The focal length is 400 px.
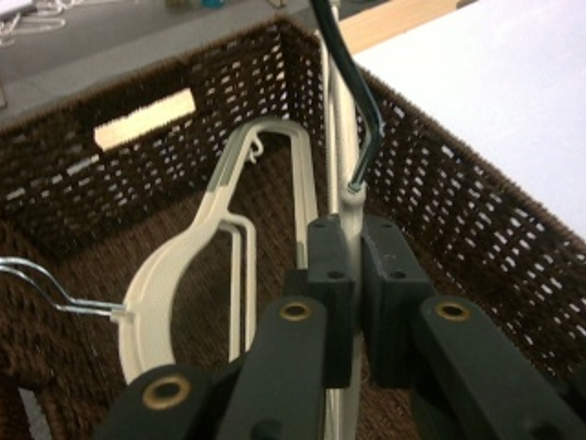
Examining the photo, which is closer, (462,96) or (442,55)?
(462,96)

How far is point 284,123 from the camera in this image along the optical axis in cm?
37.4

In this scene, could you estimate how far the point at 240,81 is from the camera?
1.081ft

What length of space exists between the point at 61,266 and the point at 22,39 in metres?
1.720

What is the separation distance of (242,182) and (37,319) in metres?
0.185

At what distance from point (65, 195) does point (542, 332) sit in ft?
1.114

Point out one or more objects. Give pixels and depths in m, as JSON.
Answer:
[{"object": "basket", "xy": [495, 248], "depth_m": 0.235}]

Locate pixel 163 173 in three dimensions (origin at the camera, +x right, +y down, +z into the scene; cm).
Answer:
(-10.9, -4.0, 34.4)

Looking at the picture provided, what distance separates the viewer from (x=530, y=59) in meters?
0.447

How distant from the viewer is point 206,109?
1.074ft

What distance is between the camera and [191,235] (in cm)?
25.9

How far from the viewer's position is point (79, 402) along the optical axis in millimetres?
235

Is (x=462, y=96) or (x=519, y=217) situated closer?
(x=519, y=217)

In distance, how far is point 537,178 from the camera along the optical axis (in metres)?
0.354

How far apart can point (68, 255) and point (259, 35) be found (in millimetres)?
230

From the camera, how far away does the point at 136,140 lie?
31.0 centimetres

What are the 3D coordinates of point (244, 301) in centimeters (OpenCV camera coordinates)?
(-3.6, 6.1, 30.0)

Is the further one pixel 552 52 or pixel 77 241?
pixel 552 52
